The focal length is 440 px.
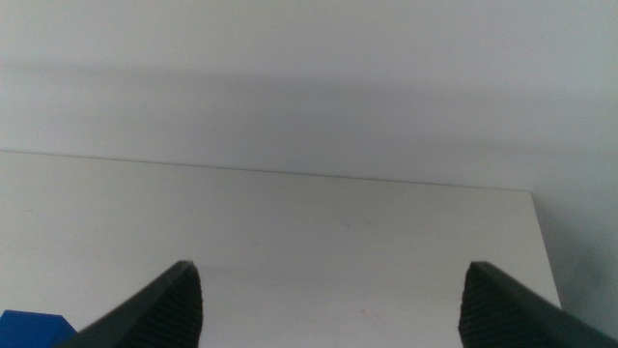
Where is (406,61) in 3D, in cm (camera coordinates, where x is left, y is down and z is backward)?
(-12.6, -14.0, -53.3)

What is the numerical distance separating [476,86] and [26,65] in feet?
2.020

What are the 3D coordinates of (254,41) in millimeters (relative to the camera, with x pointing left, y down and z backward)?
(60, -169, -546)

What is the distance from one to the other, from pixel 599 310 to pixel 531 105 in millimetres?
373

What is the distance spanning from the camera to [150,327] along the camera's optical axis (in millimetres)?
89

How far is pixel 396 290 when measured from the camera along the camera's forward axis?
53.1 cm

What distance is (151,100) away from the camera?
634 mm

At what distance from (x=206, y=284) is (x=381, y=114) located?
1.050 feet

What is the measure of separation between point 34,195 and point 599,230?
0.882 metres

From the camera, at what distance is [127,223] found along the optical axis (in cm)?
63.5

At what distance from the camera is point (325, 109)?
0.598 metres

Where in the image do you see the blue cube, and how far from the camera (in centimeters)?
(34,325), 36.1 centimeters

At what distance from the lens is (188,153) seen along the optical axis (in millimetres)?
697

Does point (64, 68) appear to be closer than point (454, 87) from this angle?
No

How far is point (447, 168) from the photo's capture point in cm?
63.8

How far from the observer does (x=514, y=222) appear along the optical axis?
59.7cm

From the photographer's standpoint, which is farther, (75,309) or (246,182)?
(246,182)

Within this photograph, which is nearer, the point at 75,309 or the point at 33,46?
the point at 75,309
